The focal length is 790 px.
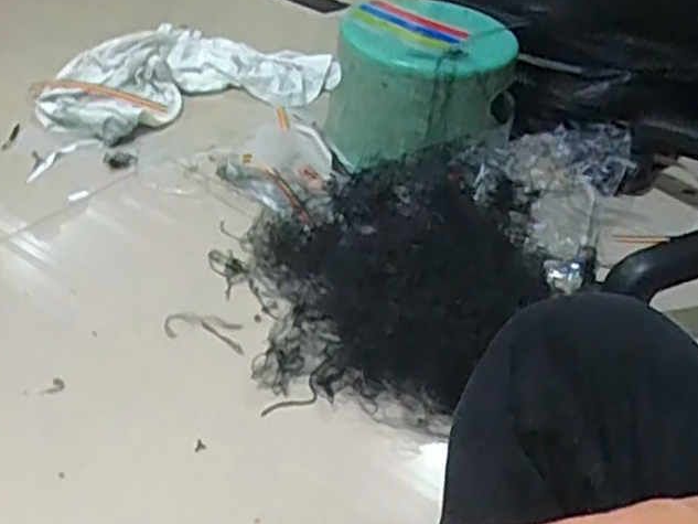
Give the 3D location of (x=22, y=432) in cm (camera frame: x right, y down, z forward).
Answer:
(-27.9, 14.6, 67.9)

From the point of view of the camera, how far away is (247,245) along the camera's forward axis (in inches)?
34.95

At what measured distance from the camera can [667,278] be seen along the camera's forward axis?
2.624 ft

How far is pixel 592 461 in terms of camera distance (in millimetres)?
392

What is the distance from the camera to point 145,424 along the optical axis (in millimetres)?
698

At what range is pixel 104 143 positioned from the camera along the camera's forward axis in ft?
3.29

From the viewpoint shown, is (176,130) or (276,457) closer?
(276,457)

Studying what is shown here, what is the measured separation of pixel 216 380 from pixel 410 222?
267 millimetres

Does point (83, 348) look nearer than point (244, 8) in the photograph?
Yes

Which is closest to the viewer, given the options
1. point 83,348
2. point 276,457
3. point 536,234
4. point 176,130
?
point 276,457

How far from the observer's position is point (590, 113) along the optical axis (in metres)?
1.11

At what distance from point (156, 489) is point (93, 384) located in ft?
0.42

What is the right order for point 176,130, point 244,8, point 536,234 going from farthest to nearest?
point 244,8, point 176,130, point 536,234

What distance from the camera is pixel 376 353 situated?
75.4 centimetres

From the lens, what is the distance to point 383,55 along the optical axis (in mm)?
913

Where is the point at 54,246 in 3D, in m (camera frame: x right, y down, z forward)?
(-0.318, -0.017, 0.857)

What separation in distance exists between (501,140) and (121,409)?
0.55m

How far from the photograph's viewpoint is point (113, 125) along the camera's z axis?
39.51 inches

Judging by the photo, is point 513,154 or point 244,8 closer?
point 513,154

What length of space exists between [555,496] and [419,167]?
56.2 cm

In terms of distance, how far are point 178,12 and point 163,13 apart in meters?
0.03

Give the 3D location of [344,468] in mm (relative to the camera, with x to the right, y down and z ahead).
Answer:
(-4, 179, 687)

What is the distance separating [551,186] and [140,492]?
0.59m
